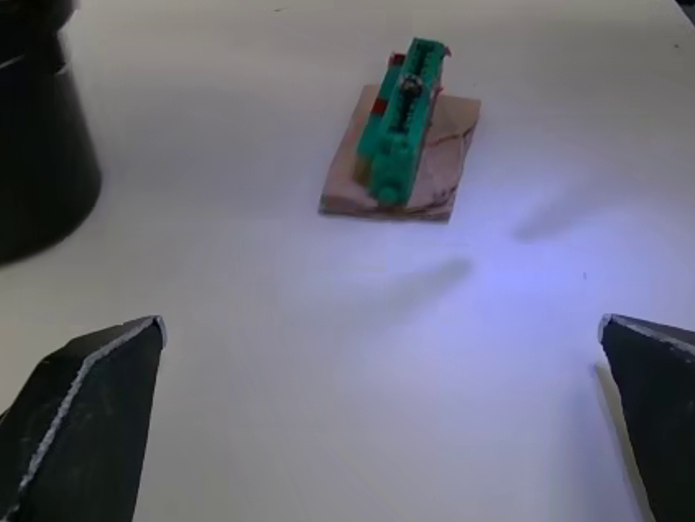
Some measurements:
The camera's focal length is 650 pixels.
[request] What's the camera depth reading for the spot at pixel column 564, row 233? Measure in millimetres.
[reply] 131
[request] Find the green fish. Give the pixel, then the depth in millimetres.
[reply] Green fish not visible
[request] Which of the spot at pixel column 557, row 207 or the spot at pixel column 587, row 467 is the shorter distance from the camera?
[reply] spot at pixel column 587, row 467
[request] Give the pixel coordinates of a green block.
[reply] column 403, row 135
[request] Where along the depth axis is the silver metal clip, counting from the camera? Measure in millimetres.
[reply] Can't see any silver metal clip
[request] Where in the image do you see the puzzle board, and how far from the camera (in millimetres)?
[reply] No puzzle board in view
